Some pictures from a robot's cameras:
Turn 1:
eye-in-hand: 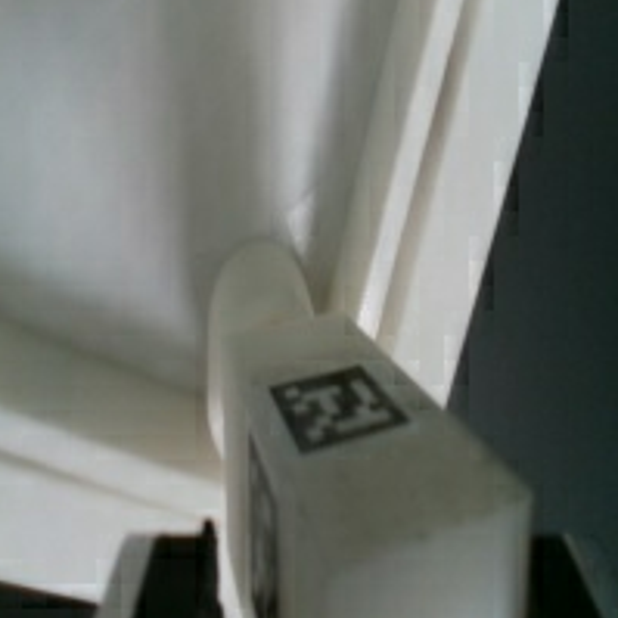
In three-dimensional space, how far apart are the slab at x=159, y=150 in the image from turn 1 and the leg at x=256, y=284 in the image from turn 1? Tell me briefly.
About 3 centimeters apart.
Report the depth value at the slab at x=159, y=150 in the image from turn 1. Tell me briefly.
14 centimeters from the camera.
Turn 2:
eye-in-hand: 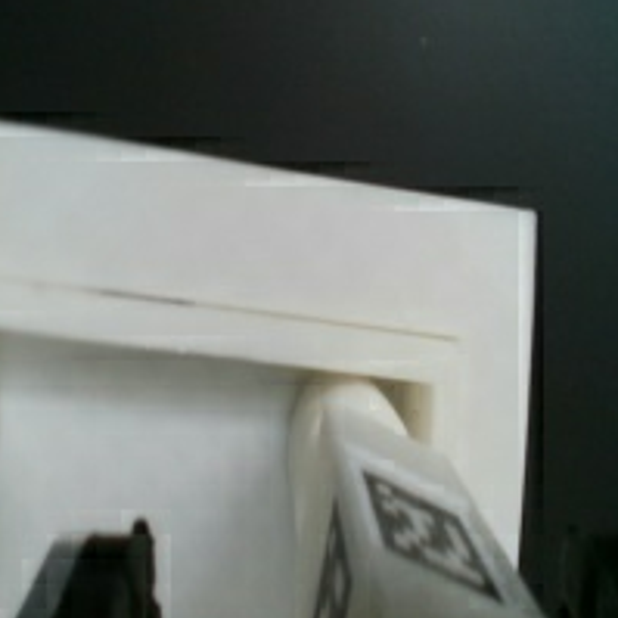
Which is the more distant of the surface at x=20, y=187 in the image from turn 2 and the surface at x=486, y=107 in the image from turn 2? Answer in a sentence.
The farther one is the surface at x=486, y=107 in the image from turn 2.
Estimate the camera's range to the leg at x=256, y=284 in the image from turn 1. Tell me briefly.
It's roughly 14 centimeters from the lens.
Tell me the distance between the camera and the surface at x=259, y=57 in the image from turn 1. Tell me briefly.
Estimated at 14 centimeters.
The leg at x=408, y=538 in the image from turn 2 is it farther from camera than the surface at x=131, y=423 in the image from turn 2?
no
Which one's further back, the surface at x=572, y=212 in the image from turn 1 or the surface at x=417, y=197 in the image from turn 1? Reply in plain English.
Looks like the surface at x=572, y=212 in the image from turn 1.
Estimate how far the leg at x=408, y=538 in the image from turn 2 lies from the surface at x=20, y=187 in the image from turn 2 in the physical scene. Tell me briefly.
Close to 10 centimeters.
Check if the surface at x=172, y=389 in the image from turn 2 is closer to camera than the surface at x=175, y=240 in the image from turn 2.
no
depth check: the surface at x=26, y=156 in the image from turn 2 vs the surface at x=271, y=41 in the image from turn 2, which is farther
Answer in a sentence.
The surface at x=271, y=41 in the image from turn 2 is further away.
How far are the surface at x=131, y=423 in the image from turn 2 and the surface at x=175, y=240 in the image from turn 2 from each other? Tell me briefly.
Around 4 centimeters, point to point.
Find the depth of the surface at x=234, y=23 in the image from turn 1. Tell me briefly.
Roughly 13 centimeters from the viewpoint.
